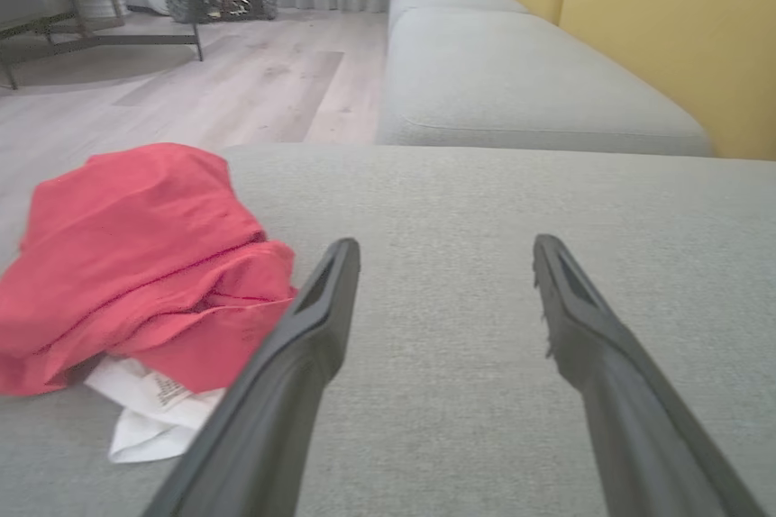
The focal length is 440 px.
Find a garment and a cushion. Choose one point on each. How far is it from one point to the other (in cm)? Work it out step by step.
Garment: pixel (149, 275), depth ≈ 22.8 cm
Cushion: pixel (501, 83), depth ≈ 77.7 cm
Offset in the image plane ≈ 36.7 cm
Depth offset = 77.7 - 22.8 = 54.9 cm
Distance = √(offset in the image plane² + depth offset²) = √(36.7² + 54.9²) = 66.0 cm
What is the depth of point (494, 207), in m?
0.391
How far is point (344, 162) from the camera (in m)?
0.471
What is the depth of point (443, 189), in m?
0.419
